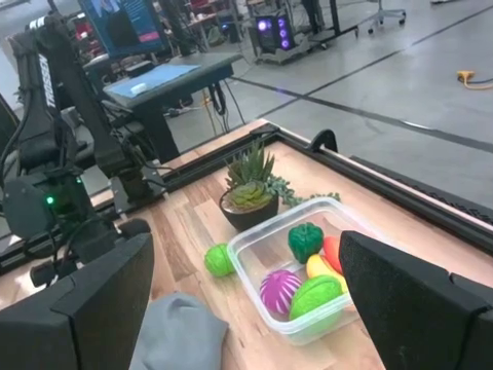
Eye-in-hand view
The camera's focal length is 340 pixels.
### which direction does the bumpy green fruit located at [304, 235] need to be dragged to reach the green ball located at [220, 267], right or left?
left

### Which vertical direction, in this photo, should the gripper move to put distance between itself and the green ball?
up

